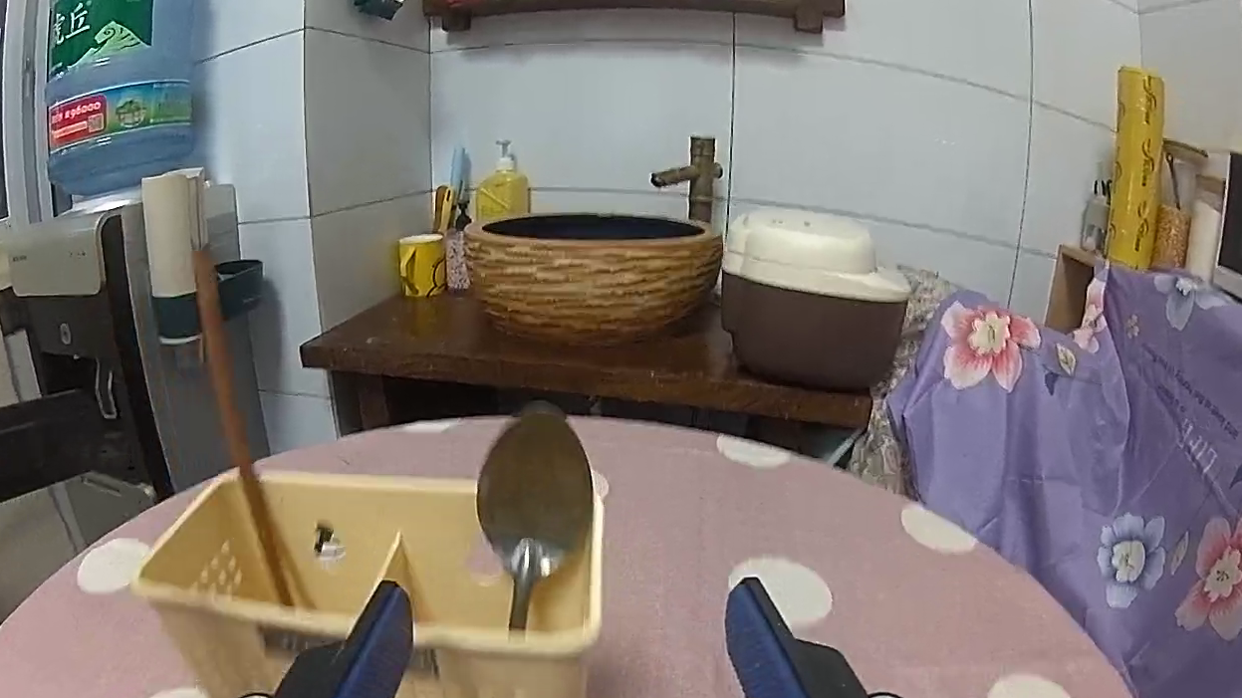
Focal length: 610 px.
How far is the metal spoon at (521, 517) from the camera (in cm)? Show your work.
True span ≈ 3.8 cm
Opposite edges: (482, 529), (594, 497)
Span in the image = sqrt((594 - 482)^2 + (529 - 497)^2) = 116 px
Distance from the camera = focal length * true span / span in the image = 610 * 3.8 / 116 = 20.0 cm
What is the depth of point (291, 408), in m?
1.000
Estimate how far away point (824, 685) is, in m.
0.081
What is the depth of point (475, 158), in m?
1.128
